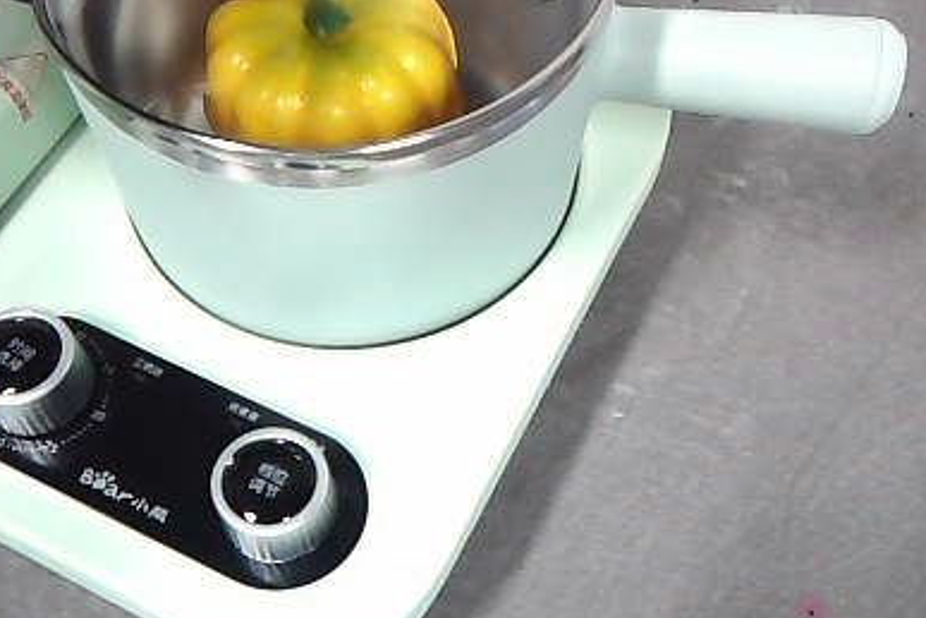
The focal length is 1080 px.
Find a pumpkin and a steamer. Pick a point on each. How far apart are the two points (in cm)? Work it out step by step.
Pumpkin: at (329, 53), depth ≈ 32.1 cm
Steamer: at (345, 223), depth ≈ 27.7 cm
Offset in the image plane ≈ 5.9 cm
Depth offset = 32.1 − 27.7 = 4.4 cm
Distance = √(offset in the image plane² + depth offset²) = √(5.9² + 4.4²) = 7.4 cm
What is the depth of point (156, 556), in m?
0.307
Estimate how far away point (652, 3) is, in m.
0.473
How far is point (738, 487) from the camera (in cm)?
37.1
